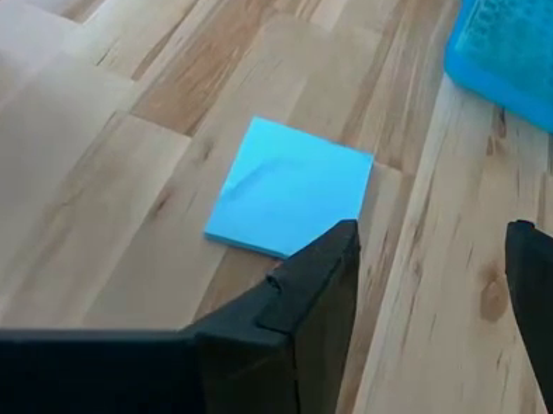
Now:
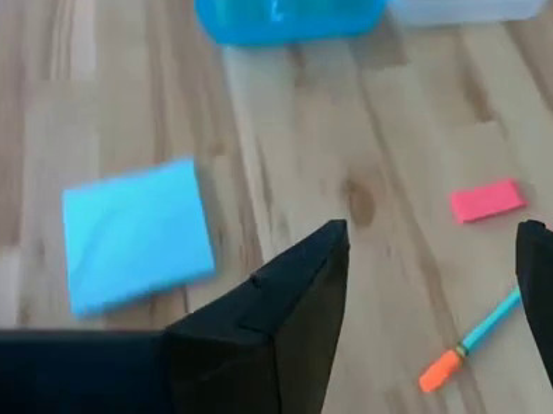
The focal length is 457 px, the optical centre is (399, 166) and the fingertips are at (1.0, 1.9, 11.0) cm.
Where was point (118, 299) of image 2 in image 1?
[245, 245]
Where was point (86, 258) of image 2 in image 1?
[242, 186]
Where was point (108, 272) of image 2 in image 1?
[252, 211]
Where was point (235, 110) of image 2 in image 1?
[427, 136]
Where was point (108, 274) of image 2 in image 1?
[251, 213]
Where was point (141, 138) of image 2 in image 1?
[338, 109]
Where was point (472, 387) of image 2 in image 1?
out of view
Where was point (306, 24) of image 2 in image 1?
[524, 102]
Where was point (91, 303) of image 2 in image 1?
[221, 235]
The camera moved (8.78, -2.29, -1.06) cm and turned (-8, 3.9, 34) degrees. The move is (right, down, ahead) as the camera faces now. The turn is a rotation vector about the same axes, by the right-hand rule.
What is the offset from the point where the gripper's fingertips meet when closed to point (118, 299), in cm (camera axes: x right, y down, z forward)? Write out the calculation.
In image 1: (245, 245)
Lens distortion: small
Corrected for the turn = (245, 245) rotated by (8, -3.9, -34) degrees = (269, 266)
Shift in x = 269 - 118 = 151 px
Pixels from centre = 269 - 399 = -130 px
Depth = (focal length · move right - pixels from centre · move ahead) / shift = (457 · 8.78 - (-130) · (-1.06)) / 151 = (4012.46 - 137.8) / 151 = 3874.66 / 151 = 25.7 cm
Right of the camera ≈ -16.0 cm
Down from the camera ≈ 7.6 cm
Offset = (right, down, depth) - fingertips = (-16.0, 7.6, 25.7) - (1.0, 1.9, 11.0) = (-17.0, 5.7, 14.7) cm
Between the fingers? no
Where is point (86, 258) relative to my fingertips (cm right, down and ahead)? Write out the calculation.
In image 1: (242, 186)
Lens distortion: small
Corrected for the turn = (242, 186) rotated by (8, -3.9, -34) degrees = (230, 220)
Shift in x = 230 - 86 = 144 px
Pixels from centre = 230 - 399 = -169 px
Depth = (focal length · move right - pixels from centre · move ahead) / shift = (457 · 8.78 - (-169) · (-1.06)) / 144 = (4012.46 - 179.14) / 144 = 3833.32 / 144 = 26.6 cm
Right of the camera ≈ -18.5 cm
Down from the camera ≈ 5.5 cm
Offset = (right, down, depth) - fingertips = (-18.5, 5.5, 26.6) - (1.0, 1.9, 11.0) = (-19.5, 3.6, 15.6) cm
Between the fingers? no
